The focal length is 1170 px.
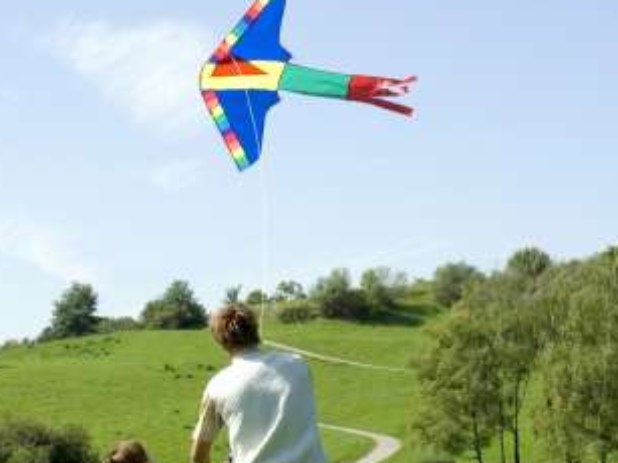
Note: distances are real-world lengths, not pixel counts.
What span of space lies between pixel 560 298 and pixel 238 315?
7128cm

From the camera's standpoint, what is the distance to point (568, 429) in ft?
237

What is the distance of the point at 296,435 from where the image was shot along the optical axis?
9121mm

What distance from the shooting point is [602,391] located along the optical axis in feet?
236

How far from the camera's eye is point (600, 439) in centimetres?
7182

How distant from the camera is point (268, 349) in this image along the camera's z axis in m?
9.46

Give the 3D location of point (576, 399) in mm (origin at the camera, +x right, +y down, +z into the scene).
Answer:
(16707, 10529, 71786)

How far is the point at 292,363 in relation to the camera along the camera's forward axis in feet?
31.0

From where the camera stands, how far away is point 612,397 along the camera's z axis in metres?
71.8

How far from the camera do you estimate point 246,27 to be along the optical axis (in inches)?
502

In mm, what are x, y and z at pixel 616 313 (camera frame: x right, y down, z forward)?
(19774, 5256, 73665)

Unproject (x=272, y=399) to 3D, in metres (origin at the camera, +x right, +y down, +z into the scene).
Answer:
(-0.27, 1.31, 9.18)

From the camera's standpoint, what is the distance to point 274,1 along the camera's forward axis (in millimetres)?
12844
